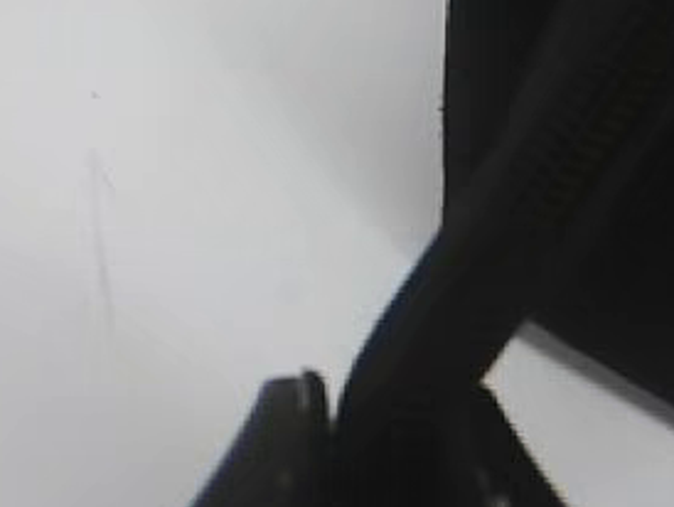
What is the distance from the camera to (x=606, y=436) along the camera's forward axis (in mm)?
279

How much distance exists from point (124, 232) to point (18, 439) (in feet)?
0.19

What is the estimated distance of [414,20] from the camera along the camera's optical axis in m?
0.33

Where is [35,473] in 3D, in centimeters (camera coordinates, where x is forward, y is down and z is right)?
(31.0, 5.4, -7.5)

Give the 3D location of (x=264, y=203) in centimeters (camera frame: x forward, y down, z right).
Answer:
(31.8, -1.3, -1.9)

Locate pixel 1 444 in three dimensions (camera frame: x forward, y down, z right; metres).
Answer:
(0.315, 0.048, -0.085)

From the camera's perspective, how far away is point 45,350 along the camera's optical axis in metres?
0.32

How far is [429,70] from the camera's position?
1.053 feet

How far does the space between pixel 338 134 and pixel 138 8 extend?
0.08 metres

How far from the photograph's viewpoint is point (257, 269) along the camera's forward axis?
0.31 metres

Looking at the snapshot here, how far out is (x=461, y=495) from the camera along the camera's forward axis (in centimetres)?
9.6

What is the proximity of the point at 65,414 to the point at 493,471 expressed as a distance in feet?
0.76

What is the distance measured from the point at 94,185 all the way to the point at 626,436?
156mm

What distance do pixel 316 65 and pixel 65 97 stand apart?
0.244 feet

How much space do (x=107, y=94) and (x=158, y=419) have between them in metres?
0.10

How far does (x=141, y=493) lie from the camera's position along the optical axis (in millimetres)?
300

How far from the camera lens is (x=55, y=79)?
34.9 cm

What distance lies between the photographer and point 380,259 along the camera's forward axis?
306 millimetres
